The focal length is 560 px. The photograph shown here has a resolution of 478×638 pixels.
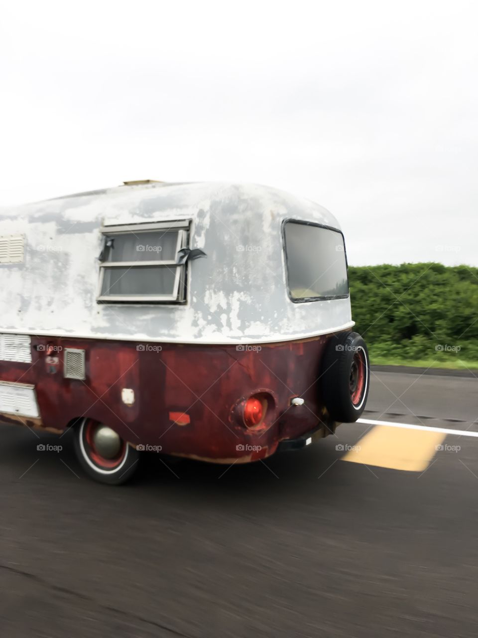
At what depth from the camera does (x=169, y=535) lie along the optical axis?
12.6ft

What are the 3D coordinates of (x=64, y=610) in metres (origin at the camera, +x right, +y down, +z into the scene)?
(-0.94, 1.57, 3.01)

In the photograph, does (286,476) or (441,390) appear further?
(441,390)

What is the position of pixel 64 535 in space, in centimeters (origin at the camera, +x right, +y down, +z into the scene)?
(-121, 150, 386)

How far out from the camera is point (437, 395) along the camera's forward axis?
27.0 feet

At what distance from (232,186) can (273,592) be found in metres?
2.72

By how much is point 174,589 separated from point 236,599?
1.22ft

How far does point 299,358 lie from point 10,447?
339 cm

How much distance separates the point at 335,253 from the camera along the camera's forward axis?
17.5 ft

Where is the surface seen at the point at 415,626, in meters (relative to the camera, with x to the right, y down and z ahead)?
(0.90, 1.57, 2.85)

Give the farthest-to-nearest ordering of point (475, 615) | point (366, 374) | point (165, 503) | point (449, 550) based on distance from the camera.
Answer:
1. point (366, 374)
2. point (165, 503)
3. point (449, 550)
4. point (475, 615)

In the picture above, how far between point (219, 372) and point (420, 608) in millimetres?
1884

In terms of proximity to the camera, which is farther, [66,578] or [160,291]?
[160,291]

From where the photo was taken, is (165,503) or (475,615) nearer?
(475,615)

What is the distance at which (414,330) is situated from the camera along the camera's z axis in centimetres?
1182

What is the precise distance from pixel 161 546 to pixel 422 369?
7659mm

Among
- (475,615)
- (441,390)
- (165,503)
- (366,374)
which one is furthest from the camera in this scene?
(441,390)

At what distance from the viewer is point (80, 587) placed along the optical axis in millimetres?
3223

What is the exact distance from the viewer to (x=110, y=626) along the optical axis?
287cm

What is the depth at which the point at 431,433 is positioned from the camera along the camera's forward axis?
6.25 metres

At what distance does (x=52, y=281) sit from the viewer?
15.5 feet

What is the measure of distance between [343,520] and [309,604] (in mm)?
1101

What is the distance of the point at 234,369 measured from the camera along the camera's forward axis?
394cm
